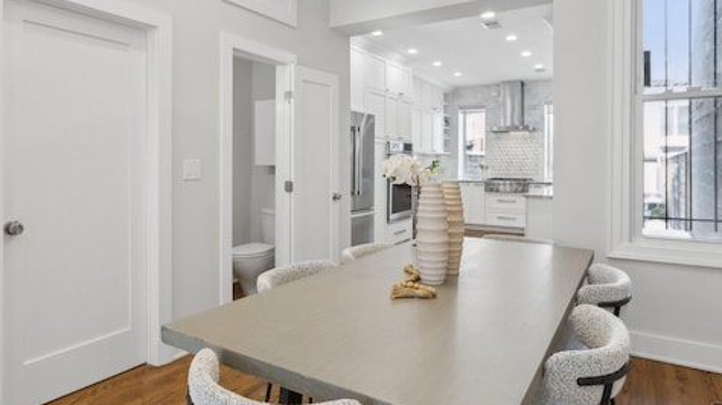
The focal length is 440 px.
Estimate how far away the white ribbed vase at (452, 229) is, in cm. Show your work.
Opposite edges: (451, 181), (457, 275)
Actual size ≈ 35.8 cm
Apparent size = sqrt((457 - 451)^2 + (275 - 181)^2) = 94 px
Distance from the camera = focal length * actual size / apparent size = 440 * 35.8 / 94 = 167.6 cm
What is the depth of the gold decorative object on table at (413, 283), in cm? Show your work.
Opposite edges: (390, 292), (437, 292)
Actual size ≈ 15.5 cm
Apparent size = 437 - 390 = 47 px
Distance from the camera = focal length * actual size / apparent size = 440 * 15.5 / 47 = 145.1 cm
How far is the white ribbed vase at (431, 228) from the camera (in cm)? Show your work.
Opposite edges: (433, 183), (430, 285)
Actual size ≈ 36.7 cm
Apparent size = sqrt((433 - 430)^2 + (285 - 183)^2) = 102 px
Distance from the camera = focal length * actual size / apparent size = 440 * 36.7 / 102 = 158.3 cm
